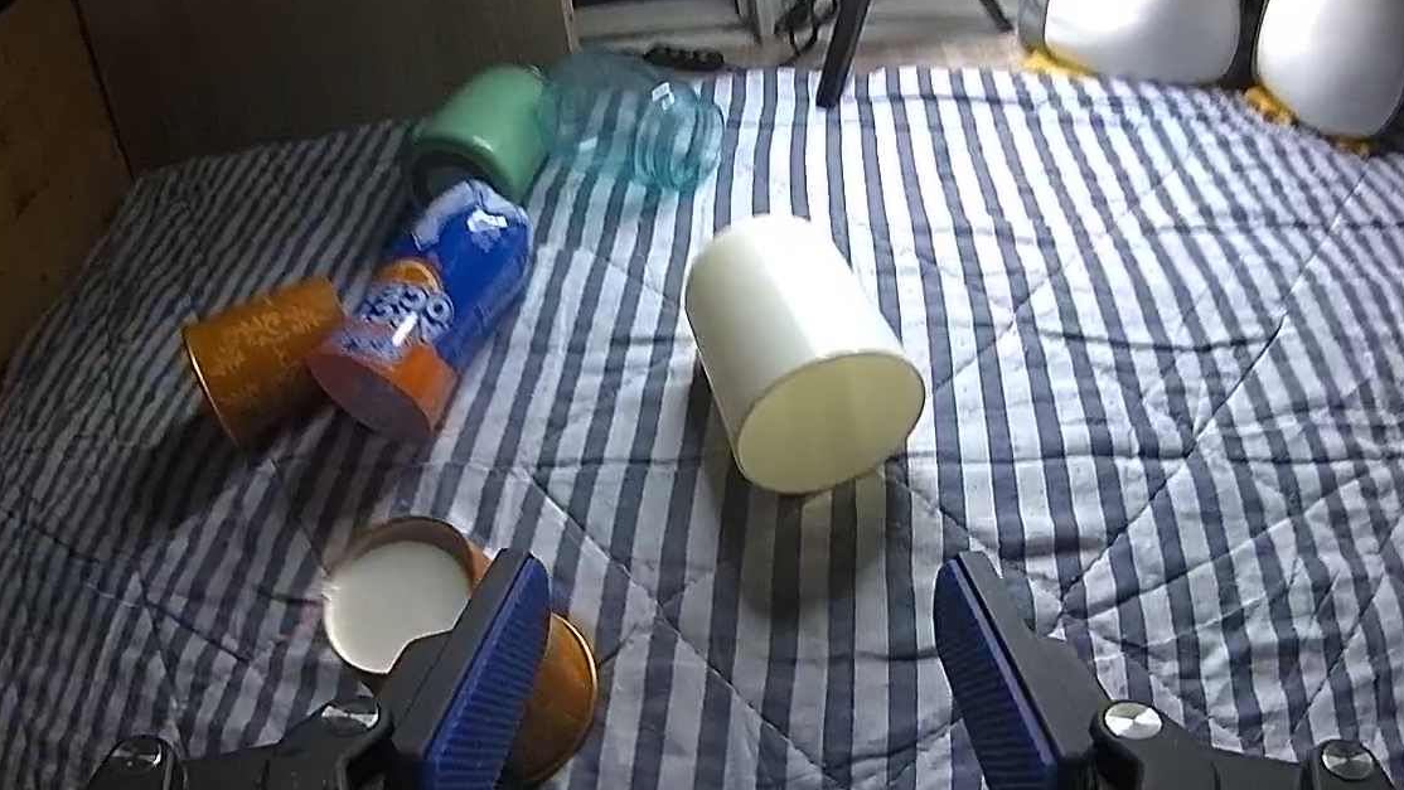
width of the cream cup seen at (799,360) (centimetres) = 7.1
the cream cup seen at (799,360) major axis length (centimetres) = 11.9
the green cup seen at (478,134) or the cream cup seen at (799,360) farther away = green cup
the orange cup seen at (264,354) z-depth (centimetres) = 34.6
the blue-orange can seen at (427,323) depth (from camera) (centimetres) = 34.4
